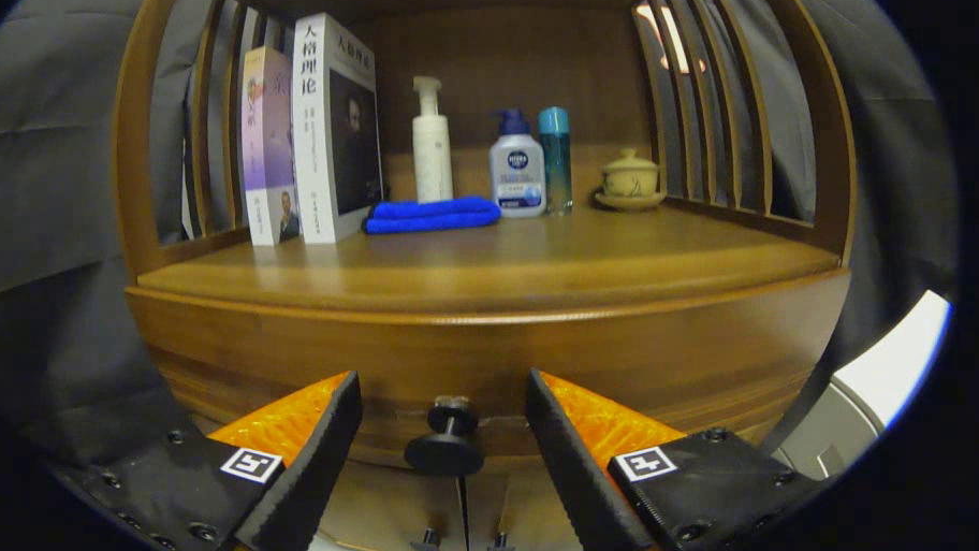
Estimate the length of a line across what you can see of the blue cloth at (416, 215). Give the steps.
Real size ~ 13.3 cm
Edge pixels: (367, 219), (499, 210)
Size in the image = sqrt((499 - 367)**2 + (219 - 210)**2) = 132 px
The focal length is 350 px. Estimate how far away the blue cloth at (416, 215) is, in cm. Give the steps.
Depth = focal length * real size / size in the image = 350 * 13.3 / 132 = 35.3 cm
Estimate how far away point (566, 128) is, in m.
0.37
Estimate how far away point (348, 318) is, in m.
0.16
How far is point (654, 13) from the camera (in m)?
0.32
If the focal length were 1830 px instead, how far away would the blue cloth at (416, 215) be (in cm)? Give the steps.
Depth = focal length * real size / size in the image = 1830 * 13.3 / 132 = 184.4 cm
